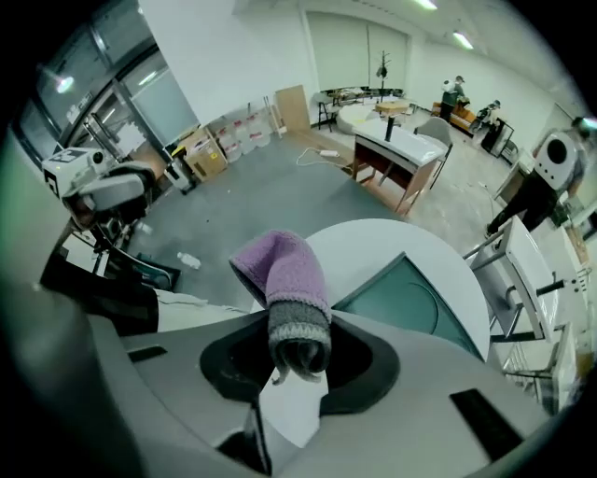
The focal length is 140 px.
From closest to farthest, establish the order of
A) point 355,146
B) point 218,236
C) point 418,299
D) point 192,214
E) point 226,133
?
1. point 418,299
2. point 355,146
3. point 218,236
4. point 192,214
5. point 226,133

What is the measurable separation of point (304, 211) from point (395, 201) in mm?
949

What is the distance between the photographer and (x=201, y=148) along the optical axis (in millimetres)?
1616

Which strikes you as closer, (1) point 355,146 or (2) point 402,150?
(2) point 402,150

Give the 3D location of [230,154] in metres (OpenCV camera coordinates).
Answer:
(-1.180, -1.450, 1.995)

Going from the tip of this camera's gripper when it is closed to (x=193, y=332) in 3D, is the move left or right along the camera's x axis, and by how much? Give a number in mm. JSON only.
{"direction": "left", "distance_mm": 43}

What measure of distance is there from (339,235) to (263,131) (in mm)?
2565

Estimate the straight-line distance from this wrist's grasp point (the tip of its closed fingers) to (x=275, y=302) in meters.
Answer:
0.034

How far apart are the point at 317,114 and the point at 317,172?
225.5 centimetres

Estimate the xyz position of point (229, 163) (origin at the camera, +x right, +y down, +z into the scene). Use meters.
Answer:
(-1.219, -1.302, 2.044)

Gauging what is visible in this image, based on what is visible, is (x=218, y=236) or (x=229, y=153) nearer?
(x=218, y=236)

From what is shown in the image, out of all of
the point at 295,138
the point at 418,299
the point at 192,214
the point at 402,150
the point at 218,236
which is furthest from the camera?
the point at 295,138

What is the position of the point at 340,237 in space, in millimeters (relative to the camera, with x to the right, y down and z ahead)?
(81, -7, 291)

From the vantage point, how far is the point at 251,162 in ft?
6.128

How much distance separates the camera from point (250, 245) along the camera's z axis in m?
0.120

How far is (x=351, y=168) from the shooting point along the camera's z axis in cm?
159.3

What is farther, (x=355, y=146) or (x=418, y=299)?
(x=355, y=146)

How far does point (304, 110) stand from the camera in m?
2.277

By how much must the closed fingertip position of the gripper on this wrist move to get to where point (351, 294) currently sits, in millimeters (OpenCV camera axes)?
(68, 12, 54)

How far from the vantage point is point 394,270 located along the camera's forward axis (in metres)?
0.171

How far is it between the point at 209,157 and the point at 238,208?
4.061 ft

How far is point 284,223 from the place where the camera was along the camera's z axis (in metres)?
1.201

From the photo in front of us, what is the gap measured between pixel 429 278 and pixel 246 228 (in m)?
1.317

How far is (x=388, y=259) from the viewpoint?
0.247m

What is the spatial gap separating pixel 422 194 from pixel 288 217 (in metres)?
1.659

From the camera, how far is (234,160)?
2.071 m

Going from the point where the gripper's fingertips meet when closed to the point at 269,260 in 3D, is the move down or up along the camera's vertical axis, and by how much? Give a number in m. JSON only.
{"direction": "up", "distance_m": 0.037}
